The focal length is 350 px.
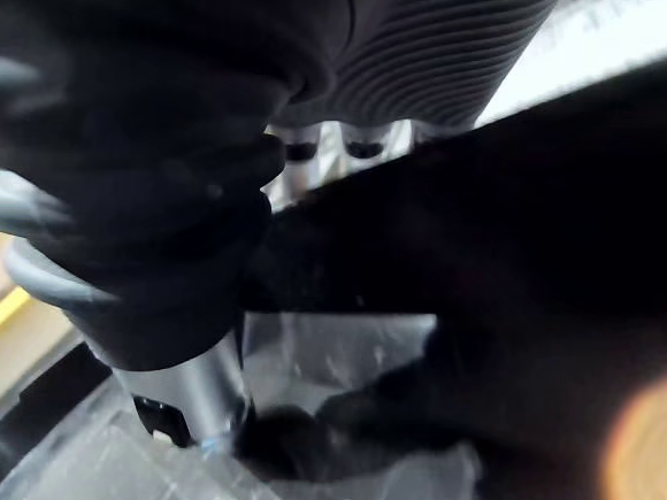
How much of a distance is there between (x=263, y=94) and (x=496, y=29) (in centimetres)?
4.8

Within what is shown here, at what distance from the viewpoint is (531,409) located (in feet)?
0.299

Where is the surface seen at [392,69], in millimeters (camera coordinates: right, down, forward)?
(13, -40, 78)

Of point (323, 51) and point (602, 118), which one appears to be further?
point (602, 118)

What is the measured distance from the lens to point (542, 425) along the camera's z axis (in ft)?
0.290

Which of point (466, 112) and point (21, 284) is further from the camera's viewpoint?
point (466, 112)

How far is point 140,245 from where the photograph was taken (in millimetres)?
65

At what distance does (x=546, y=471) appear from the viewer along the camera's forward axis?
0.086 m

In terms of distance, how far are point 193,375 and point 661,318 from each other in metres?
0.111

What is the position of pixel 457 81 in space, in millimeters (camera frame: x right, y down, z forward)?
(29, -40, 85)

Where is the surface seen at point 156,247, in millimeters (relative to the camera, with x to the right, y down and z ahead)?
(-35, 0, 67)

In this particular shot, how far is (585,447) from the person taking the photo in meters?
0.084

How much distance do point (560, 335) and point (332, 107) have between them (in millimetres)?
83

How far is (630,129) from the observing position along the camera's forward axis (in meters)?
0.092

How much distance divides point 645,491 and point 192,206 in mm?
119

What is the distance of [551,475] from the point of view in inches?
3.37

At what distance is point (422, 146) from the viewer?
0.117 meters

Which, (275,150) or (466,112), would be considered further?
(466,112)

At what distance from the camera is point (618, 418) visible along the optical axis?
80 mm

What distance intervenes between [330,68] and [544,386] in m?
0.091

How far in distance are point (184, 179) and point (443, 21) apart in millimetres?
55
